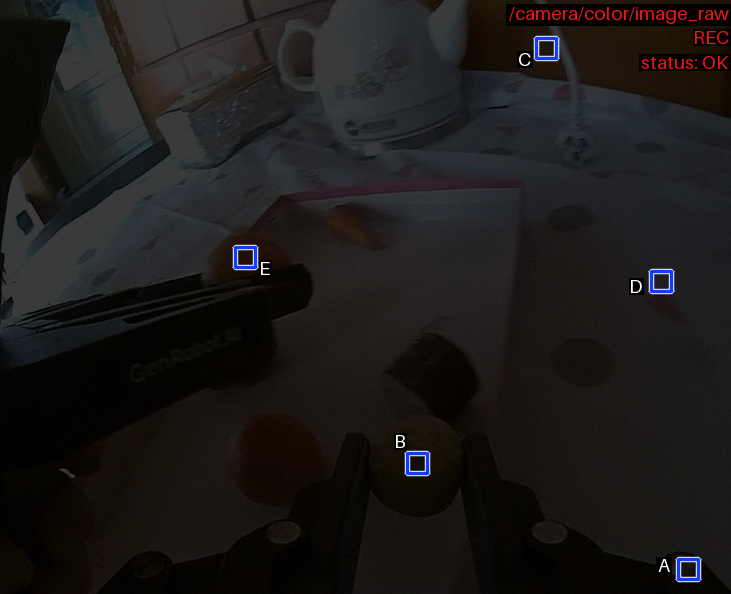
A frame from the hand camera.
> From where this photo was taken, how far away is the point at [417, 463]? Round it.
10 centimetres
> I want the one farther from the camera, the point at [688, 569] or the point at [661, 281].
the point at [661, 281]
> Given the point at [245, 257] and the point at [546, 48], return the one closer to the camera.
the point at [245, 257]
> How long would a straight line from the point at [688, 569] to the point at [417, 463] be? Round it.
7 centimetres
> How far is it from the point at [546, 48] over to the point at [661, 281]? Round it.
33 centimetres
